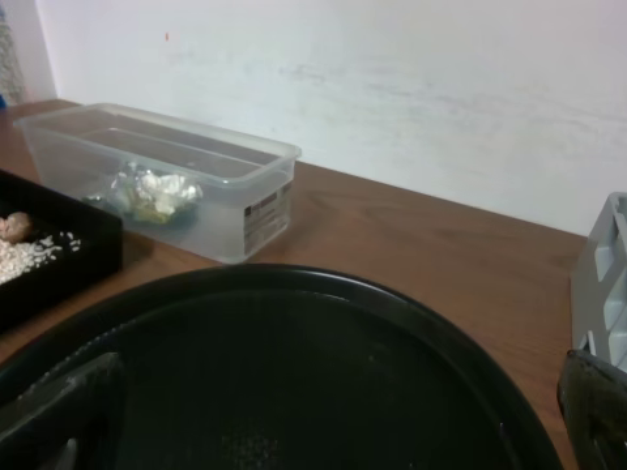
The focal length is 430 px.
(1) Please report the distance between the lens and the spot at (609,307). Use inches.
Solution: 12.1 inches
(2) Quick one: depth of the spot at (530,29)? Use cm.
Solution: 48.2 centimeters
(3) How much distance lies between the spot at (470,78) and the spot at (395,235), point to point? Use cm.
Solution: 23.0 centimeters
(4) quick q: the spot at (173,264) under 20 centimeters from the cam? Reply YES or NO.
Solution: NO
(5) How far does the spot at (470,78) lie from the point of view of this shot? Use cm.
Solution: 53.7 centimeters
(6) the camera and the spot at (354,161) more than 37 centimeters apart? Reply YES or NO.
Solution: YES
